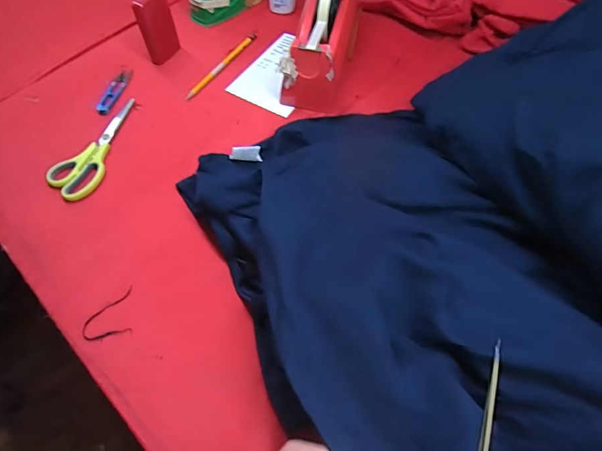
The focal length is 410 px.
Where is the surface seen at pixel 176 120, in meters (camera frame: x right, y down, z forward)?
(-0.181, -0.153, 0.583)

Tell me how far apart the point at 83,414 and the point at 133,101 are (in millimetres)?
992

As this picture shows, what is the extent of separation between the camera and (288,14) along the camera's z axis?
723 millimetres

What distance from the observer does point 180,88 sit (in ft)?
2.04

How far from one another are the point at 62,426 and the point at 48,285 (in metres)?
0.94

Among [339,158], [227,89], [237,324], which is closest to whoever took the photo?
[237,324]

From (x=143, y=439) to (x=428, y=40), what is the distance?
67.5cm

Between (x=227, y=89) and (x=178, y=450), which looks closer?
(x=178, y=450)

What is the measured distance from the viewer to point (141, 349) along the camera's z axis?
0.41 meters

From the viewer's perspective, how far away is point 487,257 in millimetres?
408

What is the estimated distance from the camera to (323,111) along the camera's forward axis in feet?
1.92

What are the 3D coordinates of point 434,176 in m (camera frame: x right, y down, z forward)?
(0.149, -0.055, 0.479)

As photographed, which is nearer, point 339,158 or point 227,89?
point 339,158

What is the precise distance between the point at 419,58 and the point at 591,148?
0.35 metres

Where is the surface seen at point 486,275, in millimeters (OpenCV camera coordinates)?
(168, 46, 392)

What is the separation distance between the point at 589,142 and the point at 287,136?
0.31 metres

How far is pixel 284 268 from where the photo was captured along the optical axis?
37.8 cm

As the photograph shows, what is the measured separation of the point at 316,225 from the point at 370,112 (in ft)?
0.82

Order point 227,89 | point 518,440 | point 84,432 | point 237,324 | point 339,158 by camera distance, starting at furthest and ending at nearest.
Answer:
1. point 84,432
2. point 227,89
3. point 339,158
4. point 237,324
5. point 518,440

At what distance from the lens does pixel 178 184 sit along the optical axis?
0.51 metres

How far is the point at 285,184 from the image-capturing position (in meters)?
0.45

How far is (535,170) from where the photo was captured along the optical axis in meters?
0.41

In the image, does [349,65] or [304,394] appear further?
[349,65]
